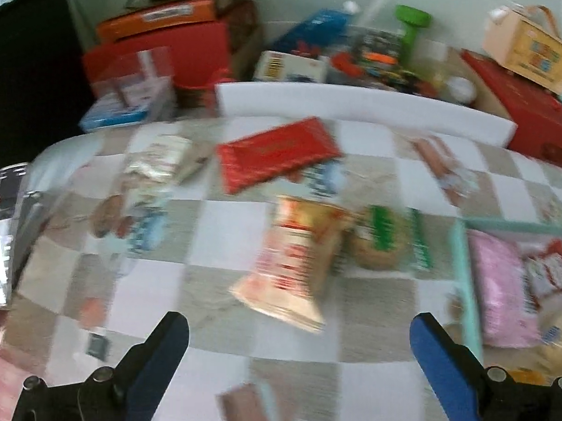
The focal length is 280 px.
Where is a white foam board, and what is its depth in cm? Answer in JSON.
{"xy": [363, 111], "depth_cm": 31.2}
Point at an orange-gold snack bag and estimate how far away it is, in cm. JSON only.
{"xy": [294, 261], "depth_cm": 17.6}
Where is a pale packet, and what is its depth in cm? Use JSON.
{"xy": [158, 164], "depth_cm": 24.9}
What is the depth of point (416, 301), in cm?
20.3
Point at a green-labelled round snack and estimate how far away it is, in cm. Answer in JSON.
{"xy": [384, 238], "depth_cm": 20.7}
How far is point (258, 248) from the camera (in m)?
0.224
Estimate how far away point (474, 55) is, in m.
0.419
